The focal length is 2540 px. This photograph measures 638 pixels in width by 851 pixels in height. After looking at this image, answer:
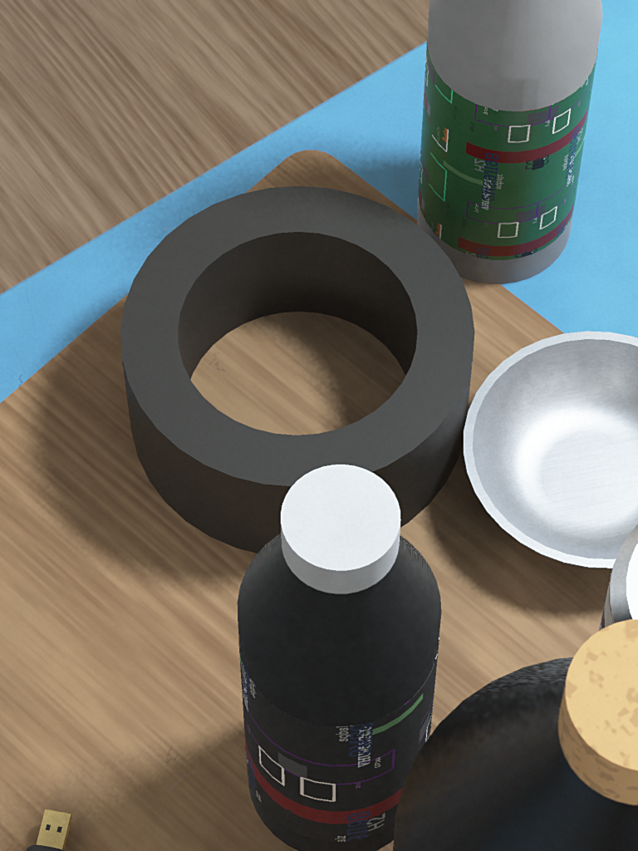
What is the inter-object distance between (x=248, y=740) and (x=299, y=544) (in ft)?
0.399

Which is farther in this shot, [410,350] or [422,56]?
[422,56]

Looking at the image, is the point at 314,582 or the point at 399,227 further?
the point at 399,227

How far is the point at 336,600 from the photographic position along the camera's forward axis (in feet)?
2.117

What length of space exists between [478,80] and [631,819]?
1.176 feet

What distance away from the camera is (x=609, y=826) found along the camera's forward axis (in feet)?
1.546

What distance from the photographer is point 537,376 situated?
83.4cm

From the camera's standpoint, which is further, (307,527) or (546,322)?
(546,322)

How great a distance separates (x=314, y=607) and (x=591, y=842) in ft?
0.604

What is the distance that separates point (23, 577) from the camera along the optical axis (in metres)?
0.816

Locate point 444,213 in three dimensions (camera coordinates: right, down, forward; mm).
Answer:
(42, -71, 848)

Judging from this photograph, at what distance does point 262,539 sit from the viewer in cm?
81.0

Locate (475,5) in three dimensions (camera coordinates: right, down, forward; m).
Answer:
(0.047, -0.126, 0.764)

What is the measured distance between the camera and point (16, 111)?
2072 millimetres

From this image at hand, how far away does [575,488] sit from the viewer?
82.7 centimetres

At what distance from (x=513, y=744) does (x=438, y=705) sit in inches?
11.87

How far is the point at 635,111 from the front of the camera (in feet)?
2.981
